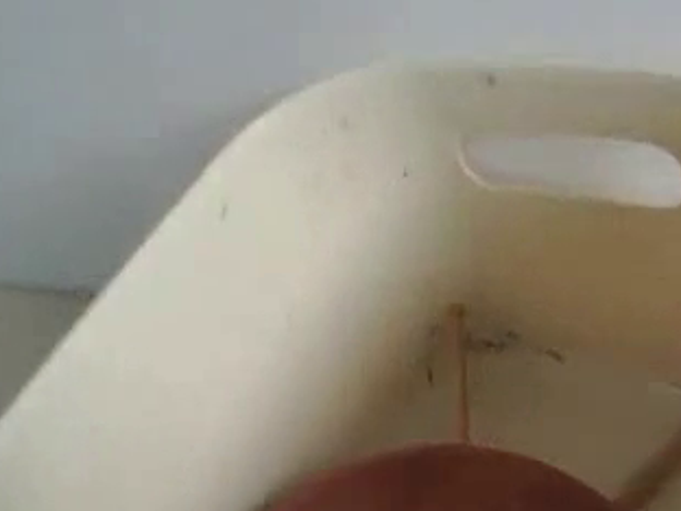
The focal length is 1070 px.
Operator: Along the viewing direction, how far away is the cream bin seen at (324, 260)? Reply in plain English.
Robot: Along the camera's viewing axis, the cream bin seen at (324, 260) is 14.0 inches out.
Operator: what is distance of the surface at (433, 416) to the camera
Reply in plain English.
Robot: The camera is separated from the surface at (433, 416) by 16.0 inches.
Operator: Depth of the surface at (514, 429) from the viewer? Reply in plain English.
Robot: The surface at (514, 429) sits 15.3 inches from the camera.
Operator: I want to know how far the surface at (494, 398) is from the camera. Reply in plain English.
Robot: The surface at (494, 398) sits 15.7 inches from the camera.
Operator: Say the depth of the surface at (380, 359). Reply in plain English.
Robot: The depth of the surface at (380, 359) is 15.5 inches.
Operator: the depth at the surface at (644, 418)? Reply in plain English.
Robot: Seen from the camera, the surface at (644, 418) lies at a depth of 14.5 inches.
Operator: If I drew a straight line from the surface at (514, 429) to the cream bin seen at (324, 260), how long would it be? Reply in plain English.
Robot: A straight line from the surface at (514, 429) to the cream bin seen at (324, 260) would be 3.8 inches long.
Operator: Report the point-to-point distance between the surface at (94, 20) and the surface at (494, 398). Reply in plain English.
Robot: The real-world distance between the surface at (94, 20) and the surface at (494, 398) is approximately 7.5 inches.
